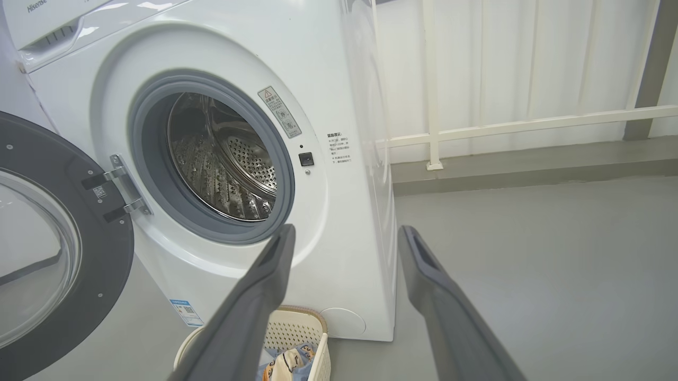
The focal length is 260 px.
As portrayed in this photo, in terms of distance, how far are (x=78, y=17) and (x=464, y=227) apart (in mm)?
1047

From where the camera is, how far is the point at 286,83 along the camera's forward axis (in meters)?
0.344

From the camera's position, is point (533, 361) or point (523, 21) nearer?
point (533, 361)

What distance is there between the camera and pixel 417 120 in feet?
3.613

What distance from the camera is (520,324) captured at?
0.542 m

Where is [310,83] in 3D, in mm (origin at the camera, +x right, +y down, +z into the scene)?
(-34, -136, 336)

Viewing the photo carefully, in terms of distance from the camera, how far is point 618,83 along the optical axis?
889 mm

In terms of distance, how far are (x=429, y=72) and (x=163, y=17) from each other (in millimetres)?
880

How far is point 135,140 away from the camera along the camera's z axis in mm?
461

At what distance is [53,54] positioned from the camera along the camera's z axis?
0.406 m

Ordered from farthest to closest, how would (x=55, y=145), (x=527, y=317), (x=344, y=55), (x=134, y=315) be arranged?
(x=134, y=315)
(x=527, y=317)
(x=55, y=145)
(x=344, y=55)

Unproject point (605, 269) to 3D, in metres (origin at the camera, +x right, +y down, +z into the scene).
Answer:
(0.655, 0.197, 0.607)

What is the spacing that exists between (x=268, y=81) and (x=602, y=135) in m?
1.377

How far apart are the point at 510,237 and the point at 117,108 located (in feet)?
3.353

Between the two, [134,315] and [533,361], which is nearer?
[533,361]

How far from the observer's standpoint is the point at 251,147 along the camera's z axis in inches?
29.40

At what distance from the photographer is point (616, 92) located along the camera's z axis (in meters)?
0.905

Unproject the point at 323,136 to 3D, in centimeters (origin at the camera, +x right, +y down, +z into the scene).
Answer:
(-2.0, -7.4, 36.5)

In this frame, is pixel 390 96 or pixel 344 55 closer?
pixel 344 55

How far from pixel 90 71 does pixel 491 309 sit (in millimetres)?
905

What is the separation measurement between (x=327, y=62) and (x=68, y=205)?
0.491 metres

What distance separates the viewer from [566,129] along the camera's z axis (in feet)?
3.478

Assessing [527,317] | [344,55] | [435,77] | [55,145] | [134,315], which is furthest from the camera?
[435,77]
